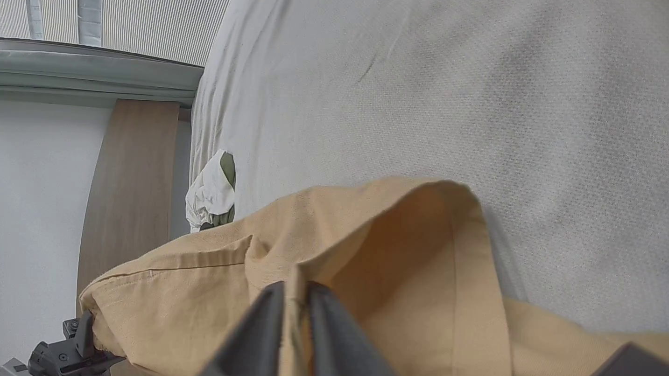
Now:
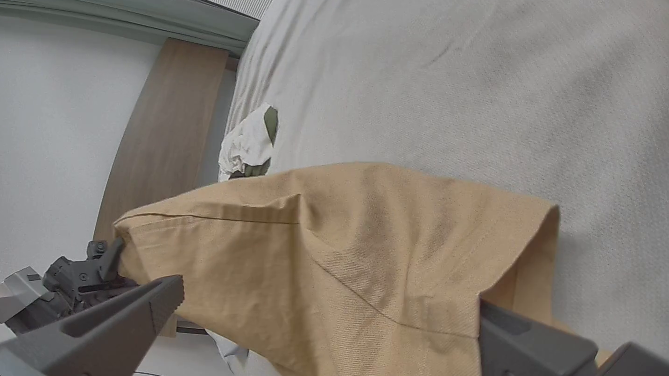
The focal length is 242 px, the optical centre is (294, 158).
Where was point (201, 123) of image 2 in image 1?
[164, 180]
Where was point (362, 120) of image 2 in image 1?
[309, 150]
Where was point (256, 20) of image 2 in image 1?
[201, 68]
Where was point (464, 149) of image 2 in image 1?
[408, 157]
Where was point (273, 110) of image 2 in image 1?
[228, 155]
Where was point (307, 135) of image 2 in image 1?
[263, 175]
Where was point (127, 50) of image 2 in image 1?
[79, 117]
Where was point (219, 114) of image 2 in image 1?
[181, 168]
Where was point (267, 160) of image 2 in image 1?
[231, 207]
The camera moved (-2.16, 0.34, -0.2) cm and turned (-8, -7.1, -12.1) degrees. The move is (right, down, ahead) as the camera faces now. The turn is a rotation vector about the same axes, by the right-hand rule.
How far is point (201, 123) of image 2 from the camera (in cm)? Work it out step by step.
Same point in image 1: (164, 180)
Lens distortion: too large to triangulate
Estimated depth ≈ 116.0 cm
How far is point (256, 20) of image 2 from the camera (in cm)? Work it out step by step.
Same point in image 1: (201, 68)
Lens distortion: too large to triangulate
Estimated depth ≈ 123.7 cm
